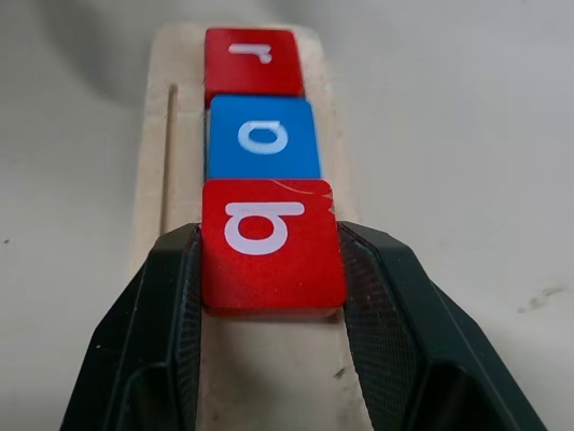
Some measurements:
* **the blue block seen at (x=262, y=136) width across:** 0.03 m
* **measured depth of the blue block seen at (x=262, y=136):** 0.11 m
